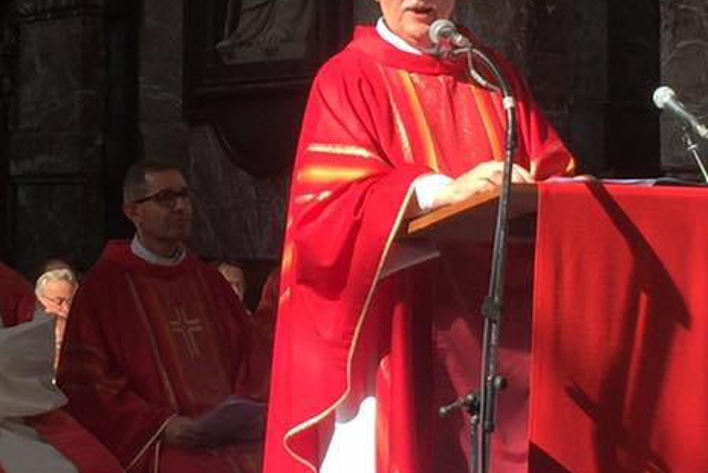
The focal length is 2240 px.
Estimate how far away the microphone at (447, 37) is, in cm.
399.6
